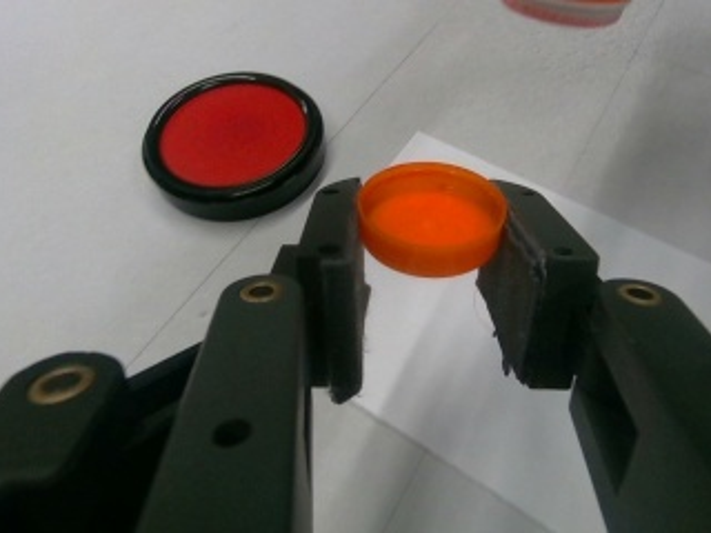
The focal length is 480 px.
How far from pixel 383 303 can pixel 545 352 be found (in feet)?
0.265

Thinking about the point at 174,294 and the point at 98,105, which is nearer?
the point at 174,294

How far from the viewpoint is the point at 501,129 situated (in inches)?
7.83

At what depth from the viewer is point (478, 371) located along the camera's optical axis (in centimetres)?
14.6

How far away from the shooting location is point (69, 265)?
0.177m

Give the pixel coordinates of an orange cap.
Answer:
(432, 218)

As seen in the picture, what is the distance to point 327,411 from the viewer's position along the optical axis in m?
0.144

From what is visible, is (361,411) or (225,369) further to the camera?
(361,411)

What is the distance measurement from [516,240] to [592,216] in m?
0.104

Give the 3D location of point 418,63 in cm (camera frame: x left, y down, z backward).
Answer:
(-3.0, -9.5, -22.3)

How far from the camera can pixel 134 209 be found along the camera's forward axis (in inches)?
7.43

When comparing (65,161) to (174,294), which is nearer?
(174,294)

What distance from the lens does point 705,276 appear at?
0.158 m

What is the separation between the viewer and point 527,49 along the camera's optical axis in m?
0.225

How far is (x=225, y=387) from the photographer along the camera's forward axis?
59mm

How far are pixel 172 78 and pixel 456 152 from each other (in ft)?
0.443

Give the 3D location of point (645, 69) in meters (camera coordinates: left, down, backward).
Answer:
(-0.135, -0.092, -0.213)

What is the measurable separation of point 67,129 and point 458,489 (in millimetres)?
209
